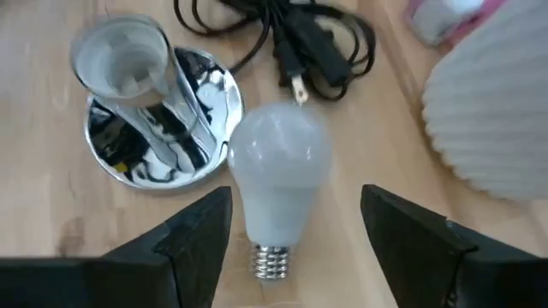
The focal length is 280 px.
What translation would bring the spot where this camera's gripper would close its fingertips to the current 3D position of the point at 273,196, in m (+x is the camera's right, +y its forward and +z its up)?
(-0.011, 0.029, -0.003)

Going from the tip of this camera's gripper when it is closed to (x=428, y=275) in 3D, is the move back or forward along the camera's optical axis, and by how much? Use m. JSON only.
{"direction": "back", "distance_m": 0.039}

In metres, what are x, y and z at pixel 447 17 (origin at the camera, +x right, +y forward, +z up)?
(0.124, 0.198, 0.096)

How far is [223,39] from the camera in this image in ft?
0.687

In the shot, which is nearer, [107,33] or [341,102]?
[107,33]

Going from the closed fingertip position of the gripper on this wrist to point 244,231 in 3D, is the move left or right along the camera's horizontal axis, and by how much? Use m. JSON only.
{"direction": "left", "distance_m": 0.028}

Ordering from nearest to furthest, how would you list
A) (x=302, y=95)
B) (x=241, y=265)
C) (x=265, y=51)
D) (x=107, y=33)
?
(x=107, y=33)
(x=241, y=265)
(x=302, y=95)
(x=265, y=51)

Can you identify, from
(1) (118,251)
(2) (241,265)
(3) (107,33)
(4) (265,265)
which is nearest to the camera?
(1) (118,251)

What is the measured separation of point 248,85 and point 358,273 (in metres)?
0.143

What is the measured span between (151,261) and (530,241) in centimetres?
22.8

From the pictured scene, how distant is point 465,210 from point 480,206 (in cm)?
1.1

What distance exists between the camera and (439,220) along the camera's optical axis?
2.87 inches

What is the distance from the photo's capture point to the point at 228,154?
0.484 feet

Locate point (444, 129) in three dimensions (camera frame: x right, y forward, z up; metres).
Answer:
(0.108, 0.175, 0.014)

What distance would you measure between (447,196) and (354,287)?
0.285ft

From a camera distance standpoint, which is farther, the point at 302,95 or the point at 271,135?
the point at 302,95

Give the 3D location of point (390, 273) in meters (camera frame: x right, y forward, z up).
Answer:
(0.038, 0.090, -0.039)

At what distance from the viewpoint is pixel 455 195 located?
0.184 m

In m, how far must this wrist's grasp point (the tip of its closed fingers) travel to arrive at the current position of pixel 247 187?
0.040

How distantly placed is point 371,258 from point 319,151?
80 mm

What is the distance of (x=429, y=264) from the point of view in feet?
0.228

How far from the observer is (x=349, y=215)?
177mm

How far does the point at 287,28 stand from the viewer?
0.184 m

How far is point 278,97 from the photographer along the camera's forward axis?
7.79 inches

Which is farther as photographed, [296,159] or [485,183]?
[485,183]

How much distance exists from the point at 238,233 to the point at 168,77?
0.322 ft

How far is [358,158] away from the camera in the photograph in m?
0.188
